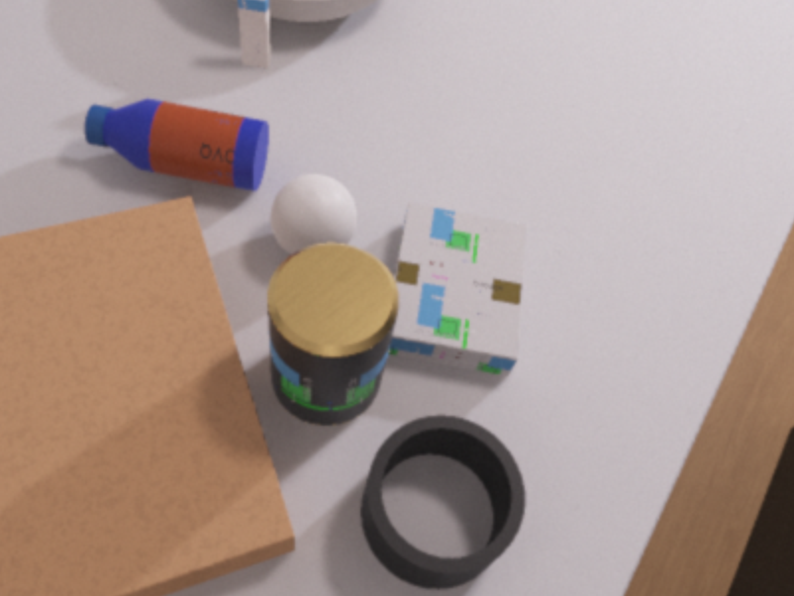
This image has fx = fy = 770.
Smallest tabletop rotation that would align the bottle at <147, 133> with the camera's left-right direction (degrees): 8 degrees
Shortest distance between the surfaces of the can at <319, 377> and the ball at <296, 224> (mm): 43 millimeters
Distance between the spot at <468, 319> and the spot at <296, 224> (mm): 134 millimeters
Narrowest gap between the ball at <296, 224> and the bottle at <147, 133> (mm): 25 millimeters
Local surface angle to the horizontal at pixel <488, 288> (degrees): 0 degrees
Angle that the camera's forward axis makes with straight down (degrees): 32 degrees
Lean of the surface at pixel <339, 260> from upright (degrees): 90 degrees
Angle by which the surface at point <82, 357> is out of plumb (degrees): 90 degrees
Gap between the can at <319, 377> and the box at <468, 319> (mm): 5 millimeters
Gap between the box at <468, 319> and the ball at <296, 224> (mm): 34 millimeters
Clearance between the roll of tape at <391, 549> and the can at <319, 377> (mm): 32 millimeters
